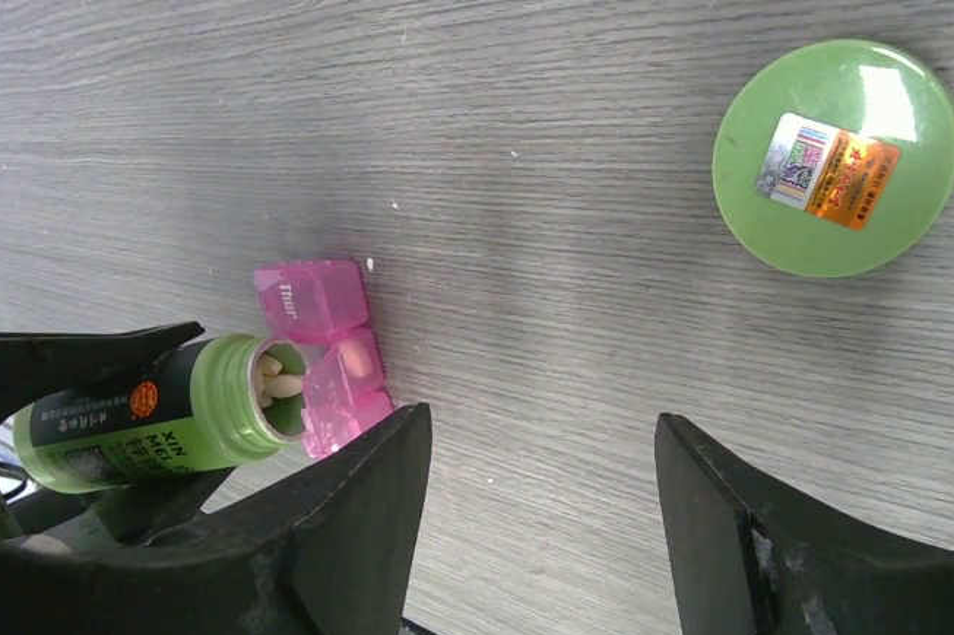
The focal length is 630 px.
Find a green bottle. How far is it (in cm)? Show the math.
Pixel: (170, 419)
Endpoints: (151, 367), (175, 473)
Apparent span = √((175 − 151)² + (473 − 367)²) = 109 px
Real span ≈ 3.9 cm
Distance = focal length × real span ÷ apparent span = 630 × 3.9 ÷ 109 = 22.5 cm
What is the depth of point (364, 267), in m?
0.247
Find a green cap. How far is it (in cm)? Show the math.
Pixel: (836, 145)
Endpoints: (755, 77), (917, 239)
Apparent span = √((917 − 755)² + (239 − 77)²) = 229 px
Real span ≈ 4.8 cm
Distance = focal length × real span ÷ apparent span = 630 × 4.8 ÷ 229 = 13.2 cm
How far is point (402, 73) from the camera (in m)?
0.204
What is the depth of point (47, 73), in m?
0.322
